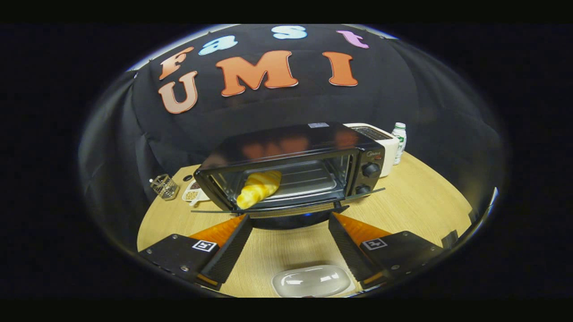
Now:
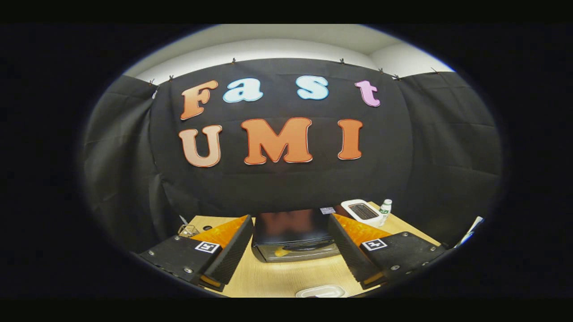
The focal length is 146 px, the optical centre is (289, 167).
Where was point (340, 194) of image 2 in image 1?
[340, 119]
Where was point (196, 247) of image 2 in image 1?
on the gripper
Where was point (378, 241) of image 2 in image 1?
on the gripper
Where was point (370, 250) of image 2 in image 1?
on the gripper
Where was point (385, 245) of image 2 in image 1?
on the gripper
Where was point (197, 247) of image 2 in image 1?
on the gripper
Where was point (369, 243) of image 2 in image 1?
on the gripper
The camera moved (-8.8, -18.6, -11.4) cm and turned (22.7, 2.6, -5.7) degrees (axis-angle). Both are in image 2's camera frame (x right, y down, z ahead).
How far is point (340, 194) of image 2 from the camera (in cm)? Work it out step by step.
In image 1: (340, 119)
Lens distortion: too large to triangulate
Estimated depth: about 91.3 cm
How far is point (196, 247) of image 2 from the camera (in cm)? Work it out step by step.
In image 1: it moves with the camera, so can't triangulate
Estimated depth: about 7.0 cm
